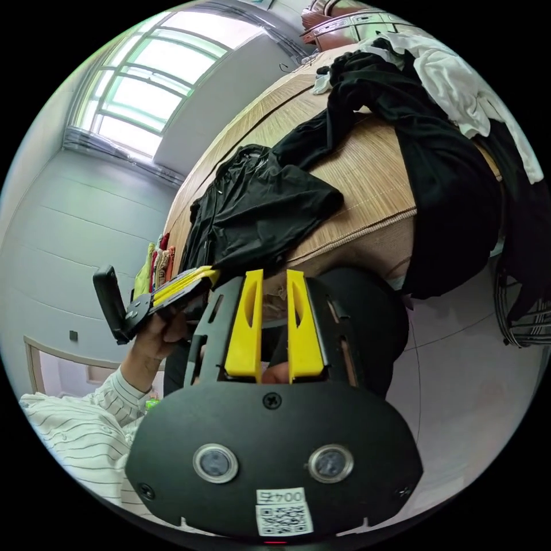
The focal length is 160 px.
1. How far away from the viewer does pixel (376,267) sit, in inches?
8.7 inches or so.
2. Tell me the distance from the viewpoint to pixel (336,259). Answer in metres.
Its depth is about 0.215 metres.
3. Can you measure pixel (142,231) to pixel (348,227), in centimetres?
About 258.1 centimetres.
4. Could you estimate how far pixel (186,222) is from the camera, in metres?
The camera is 0.780 metres from pixel (186,222).
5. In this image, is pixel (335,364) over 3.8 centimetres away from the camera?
yes
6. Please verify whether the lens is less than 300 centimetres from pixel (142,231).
yes
